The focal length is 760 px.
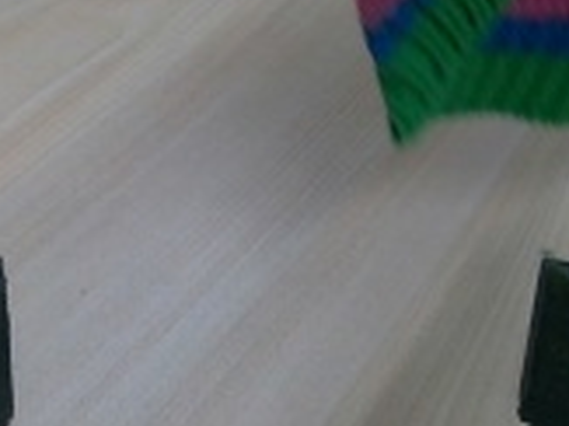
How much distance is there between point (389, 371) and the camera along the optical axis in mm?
180

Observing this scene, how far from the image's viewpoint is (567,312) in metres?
0.096

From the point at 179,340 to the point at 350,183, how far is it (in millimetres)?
72

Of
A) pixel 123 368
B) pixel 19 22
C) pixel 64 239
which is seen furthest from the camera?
pixel 19 22

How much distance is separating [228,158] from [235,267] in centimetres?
3.9

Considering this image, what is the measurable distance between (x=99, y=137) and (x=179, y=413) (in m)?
0.089

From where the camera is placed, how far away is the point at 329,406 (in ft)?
0.561

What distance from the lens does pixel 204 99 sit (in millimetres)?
233

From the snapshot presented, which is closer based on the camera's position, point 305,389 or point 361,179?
point 305,389

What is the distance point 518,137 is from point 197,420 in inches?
5.45

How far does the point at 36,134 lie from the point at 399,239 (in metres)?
0.106

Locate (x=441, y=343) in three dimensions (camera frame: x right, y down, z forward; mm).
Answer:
(38, 32, 188)

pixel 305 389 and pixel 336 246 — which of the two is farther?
pixel 336 246

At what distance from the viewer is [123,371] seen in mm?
168

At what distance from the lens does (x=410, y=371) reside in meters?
0.181

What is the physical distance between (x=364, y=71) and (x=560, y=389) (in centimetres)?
17.0

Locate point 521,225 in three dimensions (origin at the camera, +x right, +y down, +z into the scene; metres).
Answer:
(0.065, 0.004, 0.218)

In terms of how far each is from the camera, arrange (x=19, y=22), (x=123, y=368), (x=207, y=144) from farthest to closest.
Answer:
(x=19, y=22) > (x=207, y=144) > (x=123, y=368)

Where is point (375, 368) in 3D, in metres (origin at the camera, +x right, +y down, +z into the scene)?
(0.021, 0.037, 0.180)

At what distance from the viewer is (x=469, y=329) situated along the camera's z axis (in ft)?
0.629

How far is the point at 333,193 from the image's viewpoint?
0.215m

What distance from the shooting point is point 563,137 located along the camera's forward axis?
0.808 feet

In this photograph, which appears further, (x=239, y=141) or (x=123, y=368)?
(x=239, y=141)
